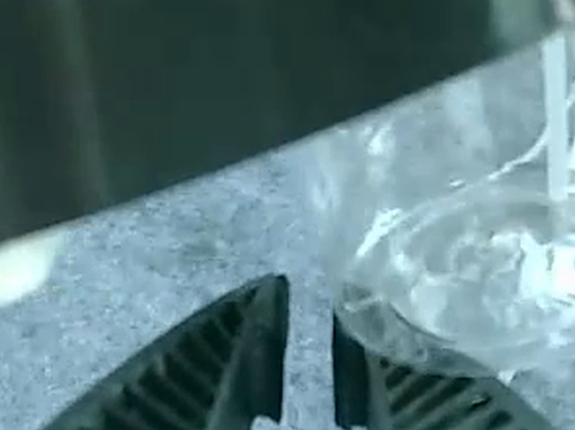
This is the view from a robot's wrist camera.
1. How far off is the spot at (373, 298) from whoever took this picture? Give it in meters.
Roughly 0.12 meters from the viewpoint.
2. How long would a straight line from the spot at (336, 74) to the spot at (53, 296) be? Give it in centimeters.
Best guess: 20 centimeters.
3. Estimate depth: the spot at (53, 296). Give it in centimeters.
It's 25 centimeters away.
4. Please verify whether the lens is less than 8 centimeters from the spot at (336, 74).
yes
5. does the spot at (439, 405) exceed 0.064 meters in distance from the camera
yes
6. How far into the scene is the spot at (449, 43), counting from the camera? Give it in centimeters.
6 centimeters, roughly.
